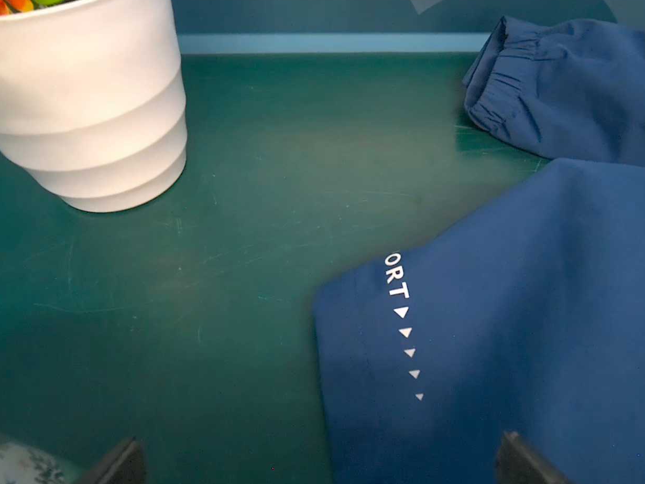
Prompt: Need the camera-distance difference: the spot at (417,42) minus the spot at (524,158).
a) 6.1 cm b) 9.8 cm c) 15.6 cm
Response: b

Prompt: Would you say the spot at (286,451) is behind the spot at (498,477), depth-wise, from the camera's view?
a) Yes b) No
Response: a

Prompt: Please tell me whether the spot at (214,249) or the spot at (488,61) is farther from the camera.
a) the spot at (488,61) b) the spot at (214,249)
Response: a

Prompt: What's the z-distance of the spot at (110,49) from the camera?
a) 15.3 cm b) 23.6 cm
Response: a

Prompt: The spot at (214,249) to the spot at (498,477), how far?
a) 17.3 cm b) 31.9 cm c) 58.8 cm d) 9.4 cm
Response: a

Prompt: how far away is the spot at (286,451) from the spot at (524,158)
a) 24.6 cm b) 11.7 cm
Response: a

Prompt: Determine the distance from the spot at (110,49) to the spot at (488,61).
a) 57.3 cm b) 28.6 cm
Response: b

